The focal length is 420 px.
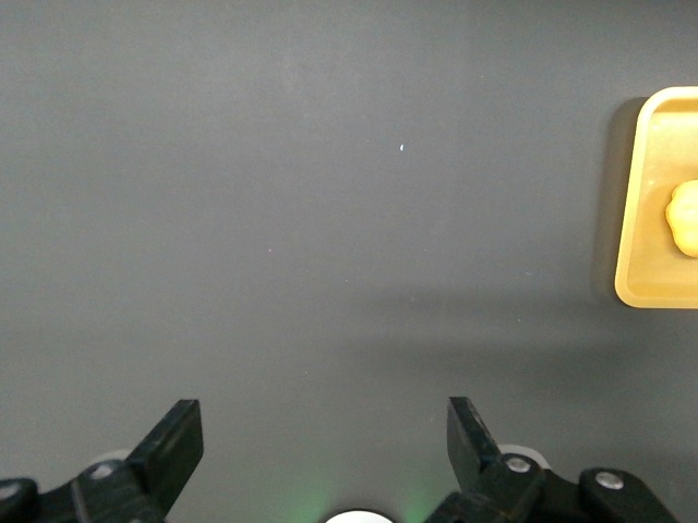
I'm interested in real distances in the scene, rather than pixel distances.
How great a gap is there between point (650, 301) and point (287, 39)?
56.7cm

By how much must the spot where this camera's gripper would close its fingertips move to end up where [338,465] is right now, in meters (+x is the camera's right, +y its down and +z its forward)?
(-0.011, 0.240, 0.473)

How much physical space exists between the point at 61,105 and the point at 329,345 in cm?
47.6

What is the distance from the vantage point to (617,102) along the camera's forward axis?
0.510 m

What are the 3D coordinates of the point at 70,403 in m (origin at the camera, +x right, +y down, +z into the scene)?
(-0.430, 0.210, 0.639)

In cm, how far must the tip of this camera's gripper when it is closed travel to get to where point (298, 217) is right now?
42.1

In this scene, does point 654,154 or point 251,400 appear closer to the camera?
point 654,154

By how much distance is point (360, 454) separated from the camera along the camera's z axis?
2.072 ft

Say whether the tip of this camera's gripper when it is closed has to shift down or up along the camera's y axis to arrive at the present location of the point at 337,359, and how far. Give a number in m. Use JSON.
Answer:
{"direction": "down", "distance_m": 0.070}

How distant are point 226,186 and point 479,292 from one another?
366mm

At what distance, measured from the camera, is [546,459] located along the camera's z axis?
0.616 m

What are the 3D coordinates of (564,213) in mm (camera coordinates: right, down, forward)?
(273, -69, 542)

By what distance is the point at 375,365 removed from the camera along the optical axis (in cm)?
60.0

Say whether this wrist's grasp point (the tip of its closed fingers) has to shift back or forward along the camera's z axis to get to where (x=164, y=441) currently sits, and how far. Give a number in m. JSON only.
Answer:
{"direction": "back", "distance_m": 0.043}

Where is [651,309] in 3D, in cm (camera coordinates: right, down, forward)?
(40.2, 5.9, 56.2)

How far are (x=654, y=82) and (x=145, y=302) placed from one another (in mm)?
718

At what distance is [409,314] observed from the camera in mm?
581

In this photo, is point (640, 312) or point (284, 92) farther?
point (640, 312)

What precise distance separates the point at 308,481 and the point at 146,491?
59.6cm

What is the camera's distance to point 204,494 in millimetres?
661

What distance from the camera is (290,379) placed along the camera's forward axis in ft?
2.006

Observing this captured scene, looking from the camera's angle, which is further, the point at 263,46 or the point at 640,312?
the point at 640,312

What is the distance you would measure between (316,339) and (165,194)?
0.934 feet

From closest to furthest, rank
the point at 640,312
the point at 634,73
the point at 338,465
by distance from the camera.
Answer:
the point at 634,73, the point at 640,312, the point at 338,465

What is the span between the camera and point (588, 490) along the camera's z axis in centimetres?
9.5

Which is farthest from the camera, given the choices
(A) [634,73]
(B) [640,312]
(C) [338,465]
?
(C) [338,465]

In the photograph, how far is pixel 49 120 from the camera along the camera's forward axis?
0.550m
